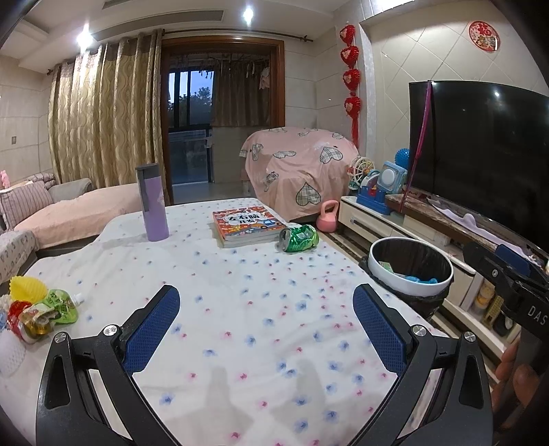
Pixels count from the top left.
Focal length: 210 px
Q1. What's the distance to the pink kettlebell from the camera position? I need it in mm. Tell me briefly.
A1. Approximately 1682 millimetres.

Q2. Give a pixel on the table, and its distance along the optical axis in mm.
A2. (240, 309), 301 millimetres

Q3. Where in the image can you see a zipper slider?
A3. I don't see any zipper slider in this image.

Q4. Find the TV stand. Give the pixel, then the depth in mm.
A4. (412, 230), 974 millimetres

